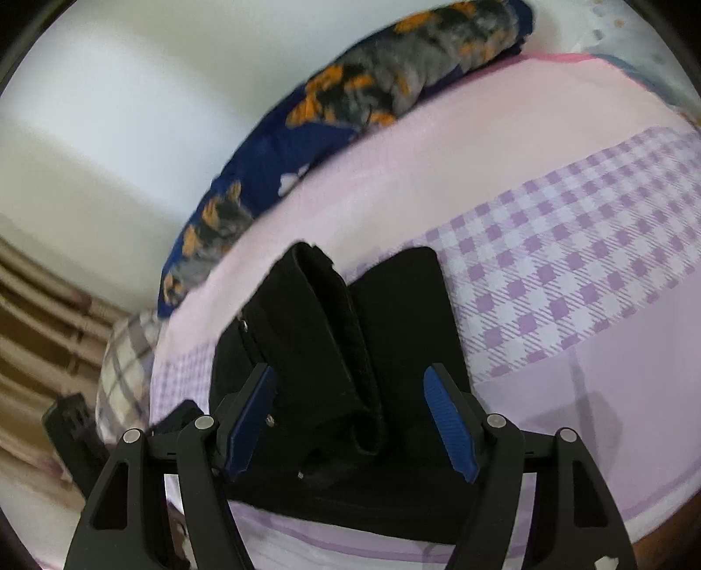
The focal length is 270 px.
Compare the depth of the spot at pixel (187,201) and the spot at pixel (264,81); which is closer to the camera?
The spot at pixel (264,81)
I need to know: is the spot at pixel (203,120) nearer the camera than the spot at pixel (511,225) is? Write 1 for yes and 0 for no.
0
What depth would a depth sensor at the camera report for the spot at pixel (524,290)?
15.9 centimeters
Where along the depth axis is the spot at pixel (469,418), counting from the camera?
7.5 centimeters
What distance separates the spot at pixel (494,353) from the camera?
15.8 centimeters
Tell me how far it is between the spot at pixel (264,81) and the spot at pixel (494,353).
55.4 centimeters
